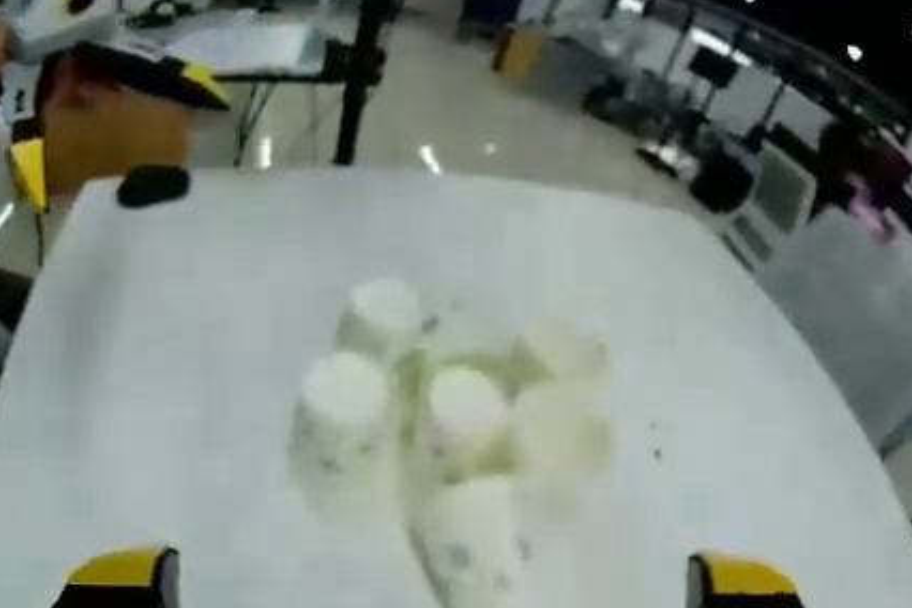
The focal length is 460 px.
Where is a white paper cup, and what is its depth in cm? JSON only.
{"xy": [384, 320], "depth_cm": 30.2}
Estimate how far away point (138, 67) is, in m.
0.23
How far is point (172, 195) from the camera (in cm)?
46.7
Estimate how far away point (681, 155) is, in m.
4.15
